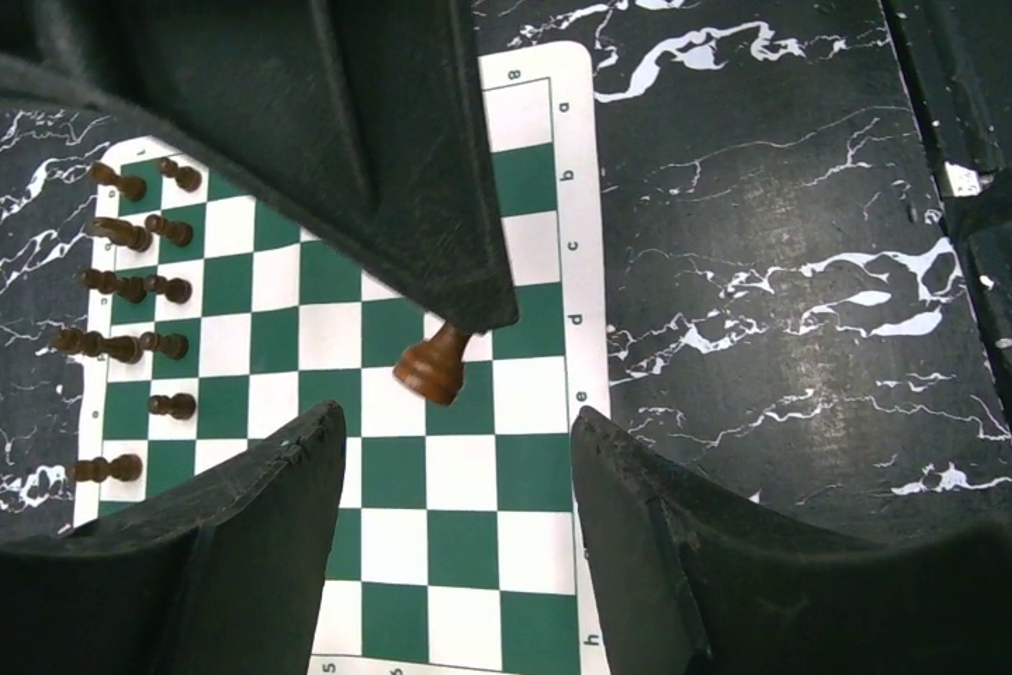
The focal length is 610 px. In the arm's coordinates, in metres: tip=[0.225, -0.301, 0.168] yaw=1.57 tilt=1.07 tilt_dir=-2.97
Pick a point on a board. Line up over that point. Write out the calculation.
Board: pixel (457, 591)
Going straight down, the gripper lands at: (455, 415)
Error right in the picture ≈ -0.051 m
Error up in the picture ≈ -0.077 m
Picture right, in the arm's axes = (cos(yaw), sin(yaw)) = (cos(1.57), sin(1.57)) = (0.001, 1.000)
Picture up, in the arm's axes = (-sin(yaw), cos(yaw)) = (-1.000, 0.001)
Move = error right * picture right + error up * picture up = -0.051 * (0.001, 1.000) + (-0.077) * (-1.000, 0.001) = (0.077, -0.051) m
New position = tip + move = (0.225, -0.301) + (0.077, -0.051) = (0.302, -0.352) m
Length of the move = sqrt(0.077^2 + (-0.051)^2) = 0.092 m
Already lined up (within 0.02 m)? 0.092 >= 0.02, so no
